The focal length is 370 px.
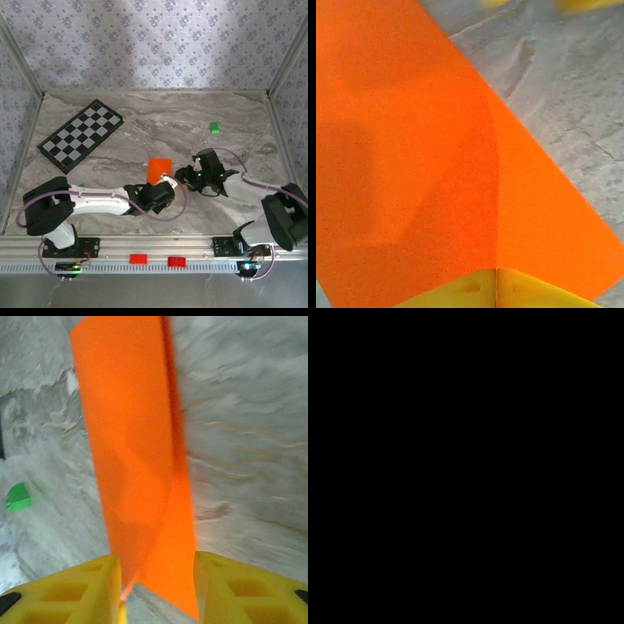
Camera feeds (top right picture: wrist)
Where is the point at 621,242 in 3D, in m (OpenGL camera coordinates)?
(0.051, -0.030, -0.120)

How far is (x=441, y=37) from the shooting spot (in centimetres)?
14.7

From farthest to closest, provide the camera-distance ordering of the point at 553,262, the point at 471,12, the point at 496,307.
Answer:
the point at 471,12
the point at 553,262
the point at 496,307

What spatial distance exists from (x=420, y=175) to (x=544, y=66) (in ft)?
0.204

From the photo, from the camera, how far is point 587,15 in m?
0.135

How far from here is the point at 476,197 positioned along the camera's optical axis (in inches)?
5.21

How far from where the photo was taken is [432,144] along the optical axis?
0.457ft

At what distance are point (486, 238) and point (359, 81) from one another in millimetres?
81

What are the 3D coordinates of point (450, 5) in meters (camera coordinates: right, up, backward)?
(-0.008, 0.060, -0.149)

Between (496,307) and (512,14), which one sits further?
(512,14)

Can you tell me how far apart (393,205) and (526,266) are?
54 millimetres

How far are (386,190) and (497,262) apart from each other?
0.050m

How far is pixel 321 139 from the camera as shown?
5.92 inches

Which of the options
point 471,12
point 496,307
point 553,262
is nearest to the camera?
point 496,307

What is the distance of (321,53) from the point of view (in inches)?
6.18

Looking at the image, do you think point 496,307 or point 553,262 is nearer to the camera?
point 496,307

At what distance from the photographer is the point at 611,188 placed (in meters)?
0.123

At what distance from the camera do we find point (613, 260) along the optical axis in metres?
0.119

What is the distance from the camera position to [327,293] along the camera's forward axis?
0.463 feet

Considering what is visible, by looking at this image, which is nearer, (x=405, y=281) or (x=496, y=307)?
(x=496, y=307)

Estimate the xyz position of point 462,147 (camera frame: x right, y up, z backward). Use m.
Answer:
(-0.003, 0.003, -0.137)

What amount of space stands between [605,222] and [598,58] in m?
0.059

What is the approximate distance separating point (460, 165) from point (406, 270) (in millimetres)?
43
